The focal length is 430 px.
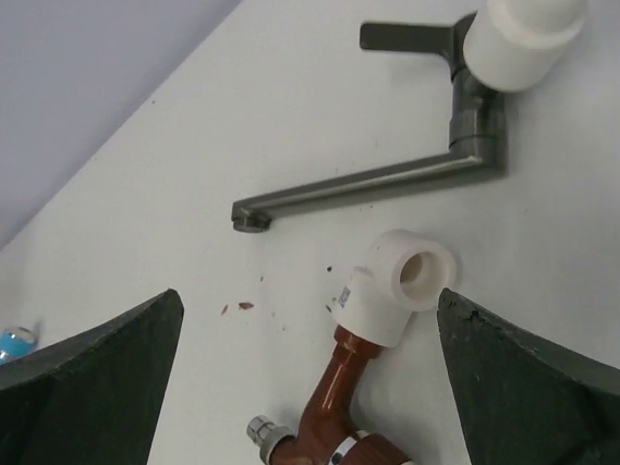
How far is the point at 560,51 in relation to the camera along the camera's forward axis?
0.16m

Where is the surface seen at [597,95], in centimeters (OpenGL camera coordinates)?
(13.5, 6.4, -19.6)

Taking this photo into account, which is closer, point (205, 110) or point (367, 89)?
point (367, 89)

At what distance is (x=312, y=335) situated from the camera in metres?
0.27

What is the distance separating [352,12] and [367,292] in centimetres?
22.9

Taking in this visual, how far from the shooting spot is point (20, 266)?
2.283 ft

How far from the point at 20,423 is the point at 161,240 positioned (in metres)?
0.37

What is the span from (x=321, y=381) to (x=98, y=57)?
1.463 feet

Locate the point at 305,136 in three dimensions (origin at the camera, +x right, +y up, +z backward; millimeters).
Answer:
(-3, 72, -324)

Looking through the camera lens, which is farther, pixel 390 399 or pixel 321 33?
pixel 321 33

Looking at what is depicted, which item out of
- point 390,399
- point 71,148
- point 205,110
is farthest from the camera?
point 71,148

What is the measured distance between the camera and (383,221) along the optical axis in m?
0.26

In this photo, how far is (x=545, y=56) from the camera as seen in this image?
16.1 centimetres

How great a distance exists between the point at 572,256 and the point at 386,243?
8.4 centimetres

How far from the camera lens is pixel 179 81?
1.599 feet

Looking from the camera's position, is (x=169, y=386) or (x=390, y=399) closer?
(x=390, y=399)

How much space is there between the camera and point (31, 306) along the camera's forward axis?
61.8cm

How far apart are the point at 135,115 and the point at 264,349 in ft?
1.26

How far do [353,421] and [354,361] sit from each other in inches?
1.73

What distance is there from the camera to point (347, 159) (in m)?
0.29

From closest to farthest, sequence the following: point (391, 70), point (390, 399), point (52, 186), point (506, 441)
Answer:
point (506, 441) → point (390, 399) → point (391, 70) → point (52, 186)

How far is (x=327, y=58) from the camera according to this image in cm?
33.1

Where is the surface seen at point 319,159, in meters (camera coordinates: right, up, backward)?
(0.007, 0.052, -0.307)
